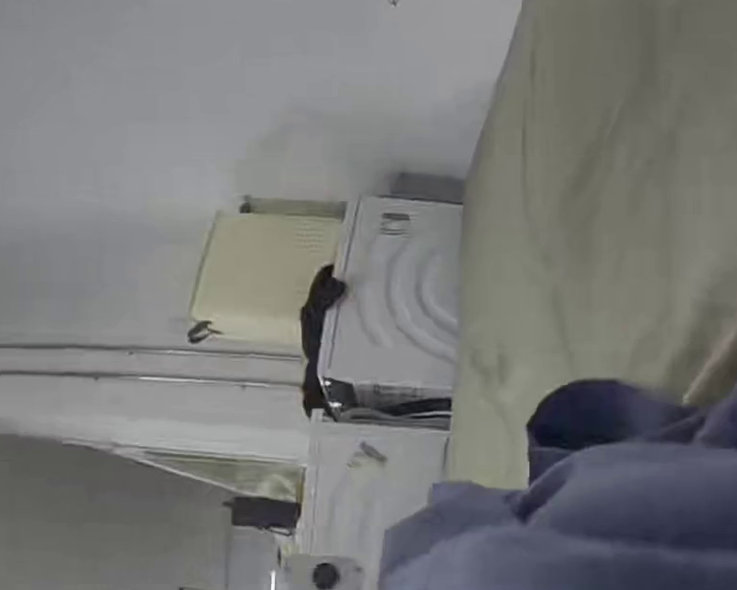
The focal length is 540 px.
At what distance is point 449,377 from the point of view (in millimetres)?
1319

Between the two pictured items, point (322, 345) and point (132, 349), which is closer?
point (322, 345)

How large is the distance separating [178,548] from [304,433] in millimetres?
1909

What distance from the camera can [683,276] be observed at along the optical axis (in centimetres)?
11.9

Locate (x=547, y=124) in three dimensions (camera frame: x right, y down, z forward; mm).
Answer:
(109, -117, 345)

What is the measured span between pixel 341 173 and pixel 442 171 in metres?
0.315

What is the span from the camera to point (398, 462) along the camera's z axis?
1.239 m

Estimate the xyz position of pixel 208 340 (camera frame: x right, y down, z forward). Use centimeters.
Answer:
(-71.2, 16.5, 240.7)

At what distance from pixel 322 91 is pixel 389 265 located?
0.502m

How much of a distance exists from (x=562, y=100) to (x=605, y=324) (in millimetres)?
188

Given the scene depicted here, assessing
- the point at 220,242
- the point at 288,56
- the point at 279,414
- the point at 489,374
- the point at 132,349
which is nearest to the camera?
the point at 489,374

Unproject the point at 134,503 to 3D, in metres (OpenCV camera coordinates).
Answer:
(-1.716, 1.283, 3.503)

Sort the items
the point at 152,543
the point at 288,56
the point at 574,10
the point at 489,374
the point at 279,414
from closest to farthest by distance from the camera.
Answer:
the point at 574,10 → the point at 489,374 → the point at 288,56 → the point at 279,414 → the point at 152,543

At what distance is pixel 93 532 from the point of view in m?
3.425

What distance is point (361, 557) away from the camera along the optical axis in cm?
115.2

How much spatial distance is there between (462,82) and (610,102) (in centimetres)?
119.2

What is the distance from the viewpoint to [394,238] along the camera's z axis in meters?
1.519

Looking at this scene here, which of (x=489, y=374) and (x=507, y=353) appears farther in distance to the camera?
(x=489, y=374)

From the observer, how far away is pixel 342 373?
1.350m

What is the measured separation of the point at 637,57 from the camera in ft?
0.558

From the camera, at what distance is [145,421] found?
2294 millimetres

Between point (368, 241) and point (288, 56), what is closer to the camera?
point (288, 56)

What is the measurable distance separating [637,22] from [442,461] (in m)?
1.166
